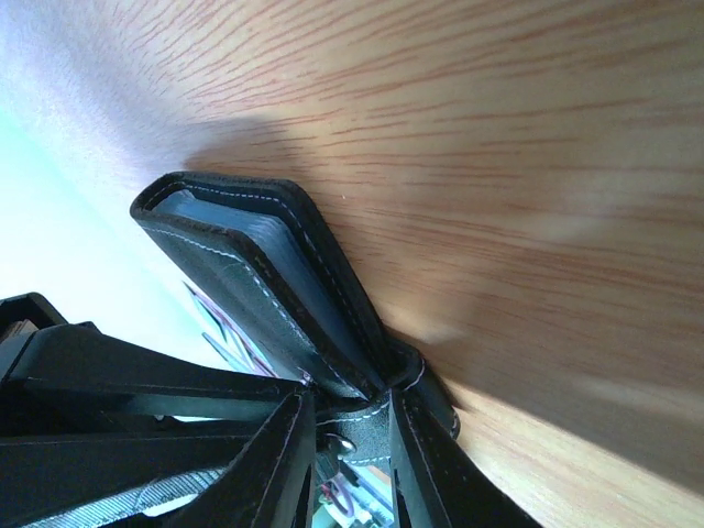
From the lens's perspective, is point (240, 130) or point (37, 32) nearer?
point (240, 130)

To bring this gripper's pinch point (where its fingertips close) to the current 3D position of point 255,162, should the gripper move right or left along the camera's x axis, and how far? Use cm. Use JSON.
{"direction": "left", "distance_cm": 1.9}

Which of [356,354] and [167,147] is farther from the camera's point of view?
[167,147]

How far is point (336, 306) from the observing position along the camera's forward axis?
0.290 feet

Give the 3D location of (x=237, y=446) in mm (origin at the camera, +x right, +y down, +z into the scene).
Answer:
(-26, 43, 99)

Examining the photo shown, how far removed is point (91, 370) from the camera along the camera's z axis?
11.0 cm

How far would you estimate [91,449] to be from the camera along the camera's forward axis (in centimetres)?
9.4

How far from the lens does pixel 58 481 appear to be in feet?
0.289

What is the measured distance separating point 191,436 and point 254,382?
21 millimetres

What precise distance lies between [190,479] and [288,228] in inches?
2.39

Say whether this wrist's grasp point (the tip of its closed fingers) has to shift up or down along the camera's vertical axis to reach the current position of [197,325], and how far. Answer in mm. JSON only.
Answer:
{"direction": "down", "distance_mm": 81}

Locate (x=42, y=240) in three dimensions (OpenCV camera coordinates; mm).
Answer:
(-434, -29, 607)

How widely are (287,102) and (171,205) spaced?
0.214 feet

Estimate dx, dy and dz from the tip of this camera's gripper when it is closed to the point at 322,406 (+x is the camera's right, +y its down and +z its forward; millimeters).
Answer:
(-7, 2, 11)

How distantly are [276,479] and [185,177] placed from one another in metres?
0.082

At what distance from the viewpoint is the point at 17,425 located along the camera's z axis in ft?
0.349

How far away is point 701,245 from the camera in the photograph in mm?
34

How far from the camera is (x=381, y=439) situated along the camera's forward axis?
10.4cm

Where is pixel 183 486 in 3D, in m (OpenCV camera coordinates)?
(-0.037, 0.050, 0.095)

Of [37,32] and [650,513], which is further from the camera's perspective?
[37,32]

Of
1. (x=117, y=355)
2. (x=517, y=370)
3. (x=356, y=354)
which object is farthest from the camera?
(x=117, y=355)

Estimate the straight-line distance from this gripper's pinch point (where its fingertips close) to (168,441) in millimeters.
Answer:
42

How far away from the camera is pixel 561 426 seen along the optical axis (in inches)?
2.81

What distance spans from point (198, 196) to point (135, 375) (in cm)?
4.9

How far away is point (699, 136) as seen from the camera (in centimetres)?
2.9

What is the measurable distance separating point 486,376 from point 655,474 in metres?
0.027

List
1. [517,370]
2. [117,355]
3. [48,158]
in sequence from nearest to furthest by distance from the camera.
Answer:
[517,370]
[117,355]
[48,158]
